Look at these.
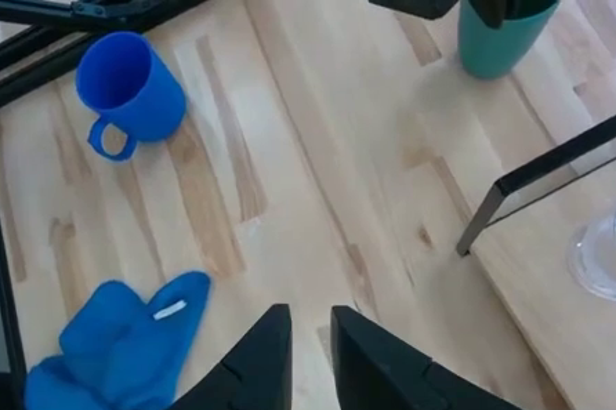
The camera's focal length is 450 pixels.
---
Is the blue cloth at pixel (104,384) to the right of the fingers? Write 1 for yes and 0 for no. 0
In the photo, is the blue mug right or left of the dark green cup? left
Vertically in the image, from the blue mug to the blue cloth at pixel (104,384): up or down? down
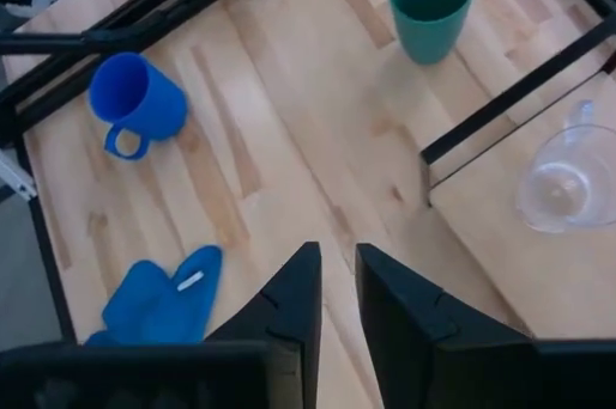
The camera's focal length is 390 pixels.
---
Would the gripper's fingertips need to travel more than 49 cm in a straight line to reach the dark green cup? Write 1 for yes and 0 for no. 0
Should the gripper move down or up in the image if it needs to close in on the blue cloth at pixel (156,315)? down
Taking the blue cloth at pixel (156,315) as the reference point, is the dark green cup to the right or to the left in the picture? right
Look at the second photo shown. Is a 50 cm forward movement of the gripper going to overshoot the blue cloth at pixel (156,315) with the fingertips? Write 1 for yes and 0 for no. 1
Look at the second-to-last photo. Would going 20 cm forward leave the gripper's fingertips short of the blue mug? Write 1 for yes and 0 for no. 1
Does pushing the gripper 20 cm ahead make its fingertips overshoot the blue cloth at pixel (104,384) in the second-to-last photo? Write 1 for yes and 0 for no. 0
